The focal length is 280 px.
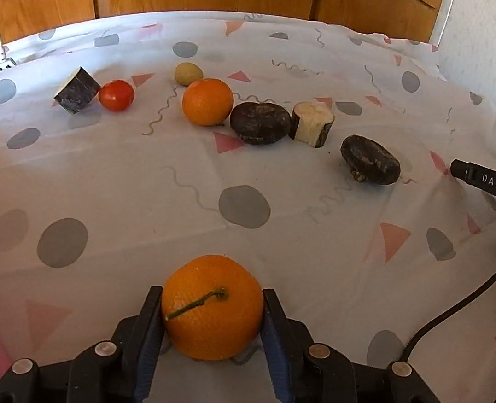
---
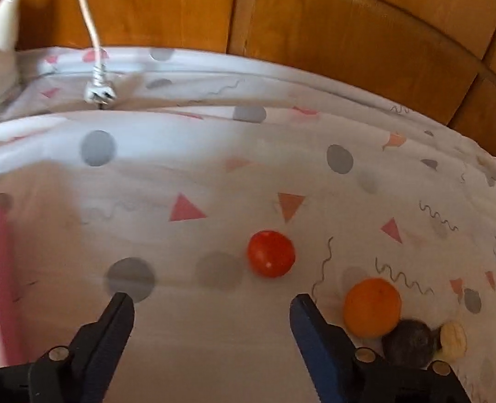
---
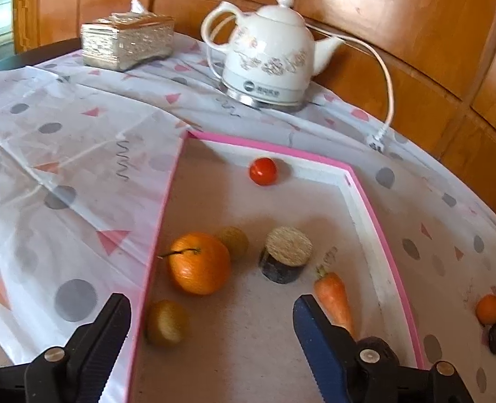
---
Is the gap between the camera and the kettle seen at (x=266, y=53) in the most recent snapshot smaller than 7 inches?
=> No
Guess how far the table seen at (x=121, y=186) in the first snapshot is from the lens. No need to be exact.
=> 6 inches
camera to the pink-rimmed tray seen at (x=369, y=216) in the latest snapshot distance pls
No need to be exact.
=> 10 inches
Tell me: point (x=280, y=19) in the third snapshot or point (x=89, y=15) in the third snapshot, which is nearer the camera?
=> Point (x=280, y=19) in the third snapshot
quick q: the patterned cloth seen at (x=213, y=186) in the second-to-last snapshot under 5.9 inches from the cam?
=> No
